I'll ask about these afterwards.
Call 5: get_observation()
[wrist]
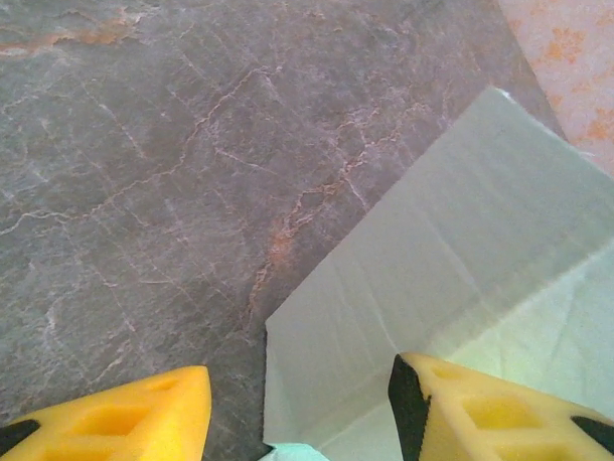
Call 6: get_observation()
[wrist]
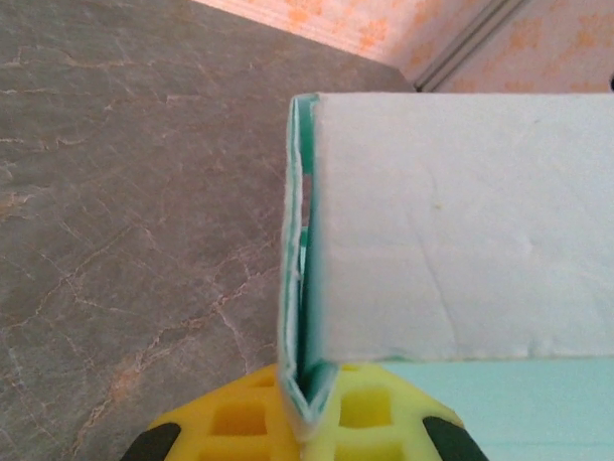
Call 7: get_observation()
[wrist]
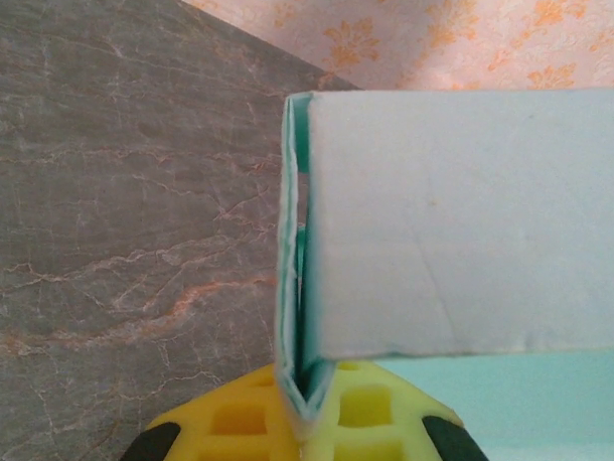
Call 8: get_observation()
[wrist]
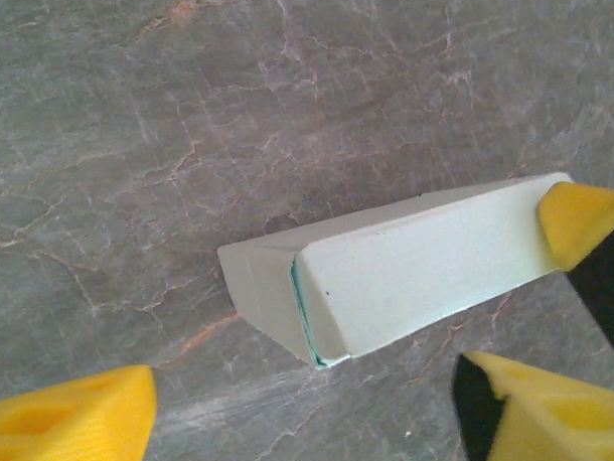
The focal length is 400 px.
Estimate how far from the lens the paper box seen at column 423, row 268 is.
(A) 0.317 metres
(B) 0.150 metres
(B) 0.150 metres
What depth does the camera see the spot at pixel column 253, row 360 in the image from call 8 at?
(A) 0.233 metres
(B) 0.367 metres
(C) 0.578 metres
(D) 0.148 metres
(A) 0.233 metres
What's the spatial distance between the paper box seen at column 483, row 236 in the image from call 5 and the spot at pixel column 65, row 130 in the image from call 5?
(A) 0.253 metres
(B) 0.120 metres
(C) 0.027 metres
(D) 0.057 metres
(B) 0.120 metres
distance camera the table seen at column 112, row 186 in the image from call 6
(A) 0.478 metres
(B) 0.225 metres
(B) 0.225 metres
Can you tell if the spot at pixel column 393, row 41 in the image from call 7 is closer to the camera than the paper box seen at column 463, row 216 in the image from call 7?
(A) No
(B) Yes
(A) No
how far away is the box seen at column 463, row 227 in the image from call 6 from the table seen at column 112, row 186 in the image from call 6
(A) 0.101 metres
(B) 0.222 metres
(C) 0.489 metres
(B) 0.222 metres
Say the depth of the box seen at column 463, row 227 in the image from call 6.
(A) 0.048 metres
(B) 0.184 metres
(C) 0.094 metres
(A) 0.048 metres
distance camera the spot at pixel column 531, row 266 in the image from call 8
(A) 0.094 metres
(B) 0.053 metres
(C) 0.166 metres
(C) 0.166 metres
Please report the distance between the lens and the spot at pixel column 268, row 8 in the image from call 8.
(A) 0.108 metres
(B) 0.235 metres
(B) 0.235 metres
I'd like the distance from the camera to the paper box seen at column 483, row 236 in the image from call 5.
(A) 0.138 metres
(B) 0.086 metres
(B) 0.086 metres
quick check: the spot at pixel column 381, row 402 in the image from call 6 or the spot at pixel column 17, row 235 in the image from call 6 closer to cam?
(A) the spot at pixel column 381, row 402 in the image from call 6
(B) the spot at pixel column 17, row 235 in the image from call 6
(A) the spot at pixel column 381, row 402 in the image from call 6
